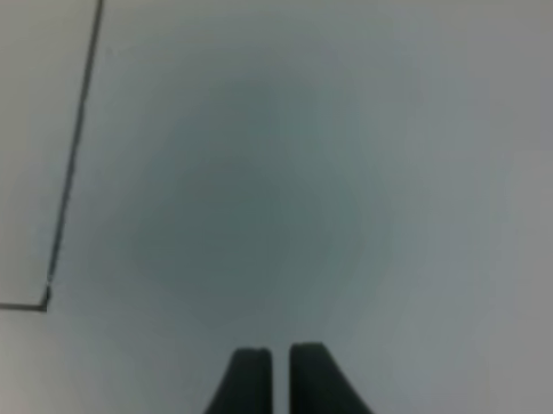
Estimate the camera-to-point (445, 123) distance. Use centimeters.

33.2 centimetres

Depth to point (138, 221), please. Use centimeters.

28.6 centimetres

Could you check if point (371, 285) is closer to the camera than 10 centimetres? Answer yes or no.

no

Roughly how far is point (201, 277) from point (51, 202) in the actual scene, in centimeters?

6.9 centimetres

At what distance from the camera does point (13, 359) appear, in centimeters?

27.0 centimetres

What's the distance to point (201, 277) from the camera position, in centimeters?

29.4 centimetres

